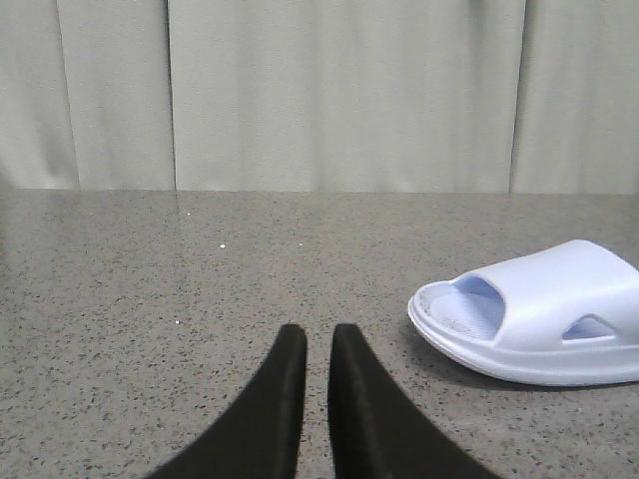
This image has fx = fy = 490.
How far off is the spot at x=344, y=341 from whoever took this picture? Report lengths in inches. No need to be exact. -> Its depth is about 4 in.
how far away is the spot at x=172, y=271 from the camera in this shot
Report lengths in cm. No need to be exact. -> Around 40 cm.
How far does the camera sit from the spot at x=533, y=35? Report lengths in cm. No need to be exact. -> Close to 60 cm.
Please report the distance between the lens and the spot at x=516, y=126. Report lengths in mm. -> I'd say 633 mm.
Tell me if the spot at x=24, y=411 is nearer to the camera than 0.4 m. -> yes
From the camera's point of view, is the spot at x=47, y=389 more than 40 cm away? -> no
